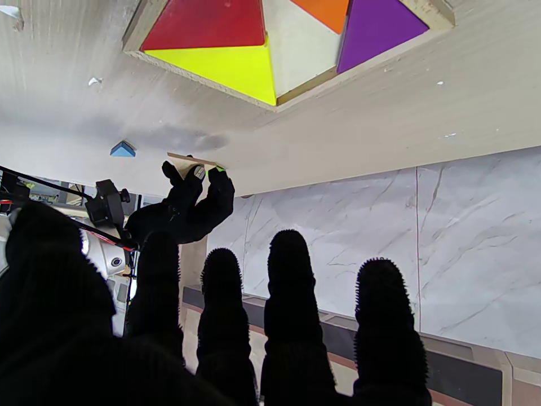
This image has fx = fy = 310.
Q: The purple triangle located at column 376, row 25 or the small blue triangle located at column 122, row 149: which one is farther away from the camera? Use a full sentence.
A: Out of the purple triangle located at column 376, row 25 and the small blue triangle located at column 122, row 149, the one further from the camera is the small blue triangle.
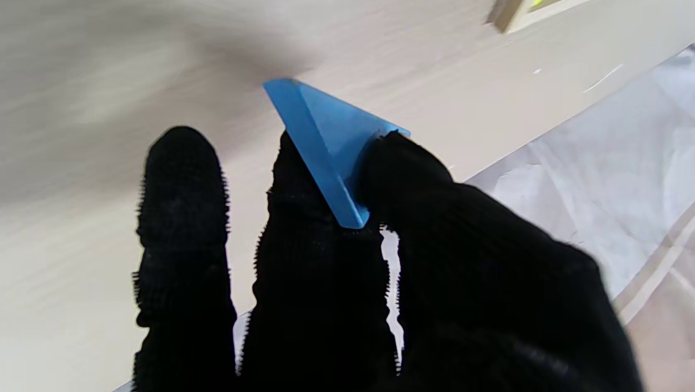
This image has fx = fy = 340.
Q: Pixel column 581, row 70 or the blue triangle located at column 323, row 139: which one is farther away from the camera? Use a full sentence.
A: Out of pixel column 581, row 70 and the blue triangle located at column 323, row 139, the one further from the camera is pixel column 581, row 70.
